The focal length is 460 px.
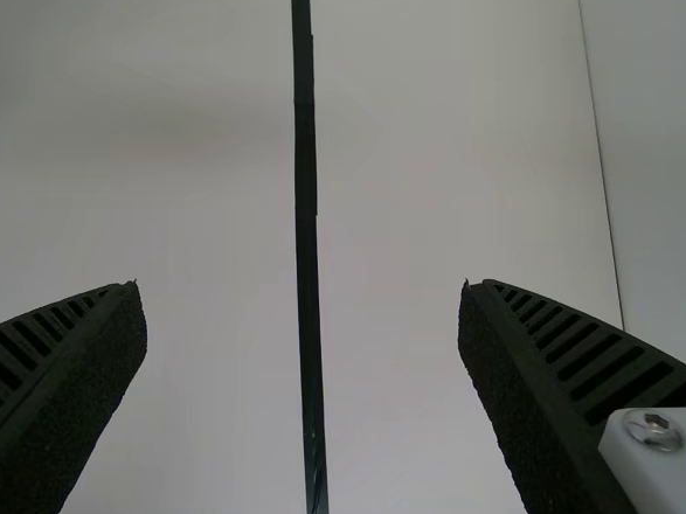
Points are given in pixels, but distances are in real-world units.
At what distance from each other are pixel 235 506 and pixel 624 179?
465mm

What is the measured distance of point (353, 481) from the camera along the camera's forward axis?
370mm

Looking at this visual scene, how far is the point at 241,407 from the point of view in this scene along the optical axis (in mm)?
362

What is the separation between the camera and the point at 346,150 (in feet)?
1.386

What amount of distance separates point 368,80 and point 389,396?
0.293 meters

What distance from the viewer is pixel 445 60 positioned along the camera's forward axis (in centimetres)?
46.4

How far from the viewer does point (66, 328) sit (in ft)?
0.299

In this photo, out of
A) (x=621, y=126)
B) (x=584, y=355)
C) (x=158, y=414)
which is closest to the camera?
(x=584, y=355)

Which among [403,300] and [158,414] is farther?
[403,300]

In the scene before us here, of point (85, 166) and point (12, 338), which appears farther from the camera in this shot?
point (85, 166)

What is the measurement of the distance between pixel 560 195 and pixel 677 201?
0.096m

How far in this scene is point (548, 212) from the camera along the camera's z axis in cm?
45.8

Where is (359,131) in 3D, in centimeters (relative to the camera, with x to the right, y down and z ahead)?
(1.5, -11.6, 42.9)

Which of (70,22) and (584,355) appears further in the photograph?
(70,22)

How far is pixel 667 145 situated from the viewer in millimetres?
415

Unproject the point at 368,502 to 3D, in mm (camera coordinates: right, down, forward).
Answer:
(21, 201, 370)

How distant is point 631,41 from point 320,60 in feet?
0.997

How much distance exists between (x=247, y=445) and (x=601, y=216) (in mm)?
405

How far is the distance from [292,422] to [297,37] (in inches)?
13.64

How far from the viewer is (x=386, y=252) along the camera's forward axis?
41.2 cm

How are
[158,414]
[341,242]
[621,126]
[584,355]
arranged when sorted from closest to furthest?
[584,355] → [158,414] → [341,242] → [621,126]

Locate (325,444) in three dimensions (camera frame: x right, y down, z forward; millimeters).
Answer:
(-14, 153, 371)

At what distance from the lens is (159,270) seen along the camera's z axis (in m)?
0.368
